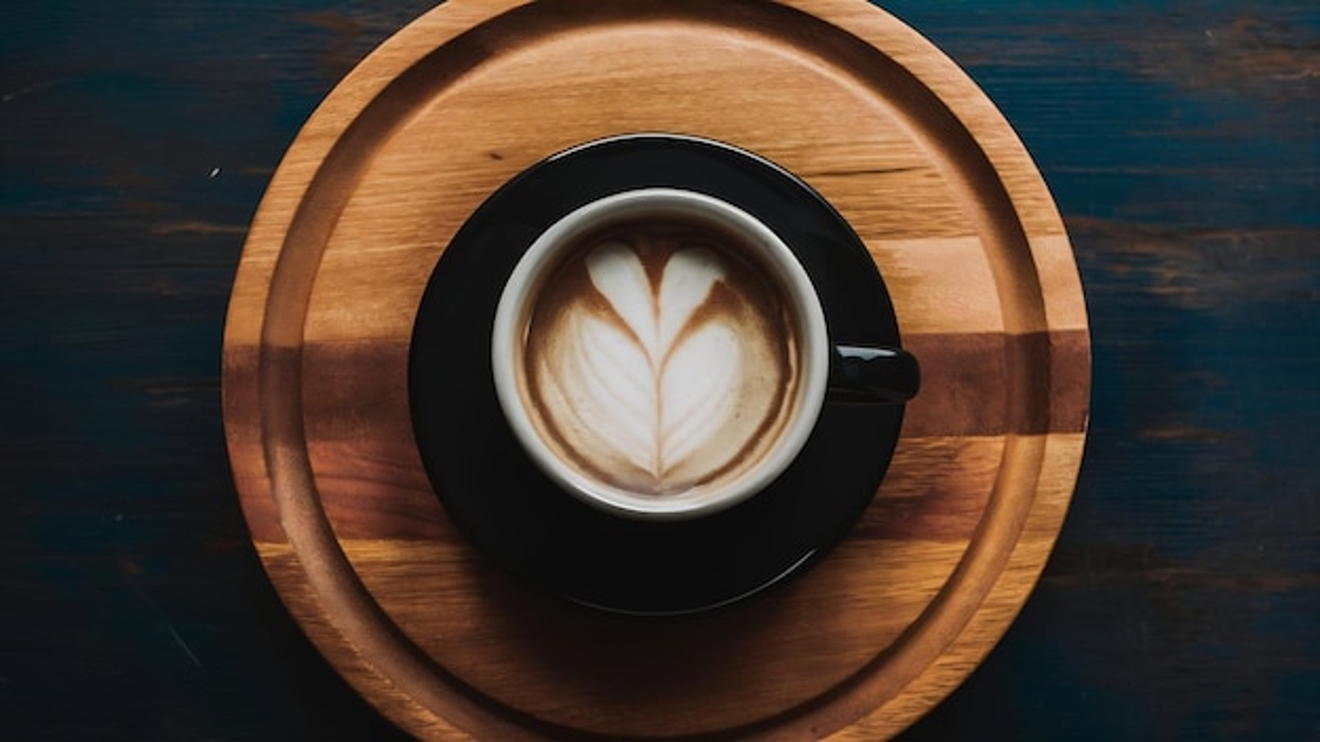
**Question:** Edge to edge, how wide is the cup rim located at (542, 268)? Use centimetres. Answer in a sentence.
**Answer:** The cup rim located at (542, 268) has a width of 9.5 centimetres.

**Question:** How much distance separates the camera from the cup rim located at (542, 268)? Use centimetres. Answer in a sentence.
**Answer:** Measured from the camera, the cup rim located at (542, 268) is 53.1 centimetres away.

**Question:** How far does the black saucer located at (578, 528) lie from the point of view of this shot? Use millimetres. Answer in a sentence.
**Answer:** Looking through the camera, the black saucer located at (578, 528) is about 554 millimetres away.

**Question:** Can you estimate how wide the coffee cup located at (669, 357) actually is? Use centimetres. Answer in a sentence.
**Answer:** The coffee cup located at (669, 357) is roughly 9.6 centimetres across.

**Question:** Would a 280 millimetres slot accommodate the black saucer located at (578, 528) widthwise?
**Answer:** yes

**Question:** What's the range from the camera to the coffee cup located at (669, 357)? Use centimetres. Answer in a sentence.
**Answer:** From the lens, the coffee cup located at (669, 357) is about 54.3 centimetres away.

